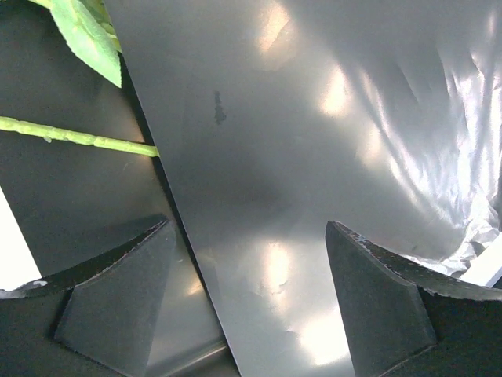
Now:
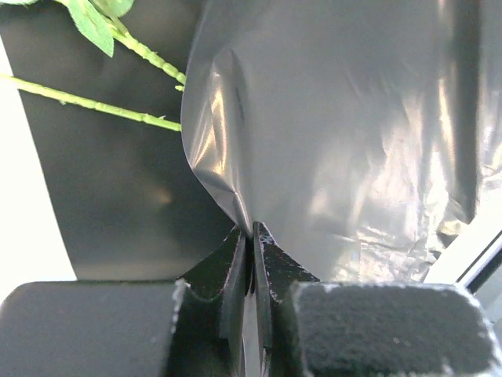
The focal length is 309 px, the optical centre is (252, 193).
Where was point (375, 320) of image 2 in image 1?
on the gripper
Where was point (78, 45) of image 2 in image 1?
[64, 62]
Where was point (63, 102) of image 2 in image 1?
[48, 139]
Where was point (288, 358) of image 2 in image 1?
on the gripper
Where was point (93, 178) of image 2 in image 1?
[94, 230]
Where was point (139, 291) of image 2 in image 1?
on the gripper
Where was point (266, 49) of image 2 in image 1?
[308, 59]
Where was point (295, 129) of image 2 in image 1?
[337, 154]
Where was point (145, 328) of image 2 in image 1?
on the gripper
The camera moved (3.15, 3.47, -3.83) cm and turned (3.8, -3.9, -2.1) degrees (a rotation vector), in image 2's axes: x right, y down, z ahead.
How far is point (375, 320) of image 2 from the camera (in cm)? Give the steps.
In image 1: it moves with the camera, so can't triangulate
Estimated depth ≈ 3.1 cm
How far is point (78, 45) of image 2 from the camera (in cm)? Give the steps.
In image 1: (64, 62)
Lens distortion: small
With the camera's turn undone = (64, 62) rotated by (-3.8, 3.9, 2.1) degrees = (100, 84)
Disparity in y = 84 − 45 = 39 px
Pixels from centre = 84 − 193 = -109 px
Depth = (focal length × move down − pixels from centre × move ahead) / disparity = (309 × 3.47 − (-109) × (-3.83)) / 39 = (1072.23 − 417.47) / 39 = 654.76 / 39 = 16.8 cm
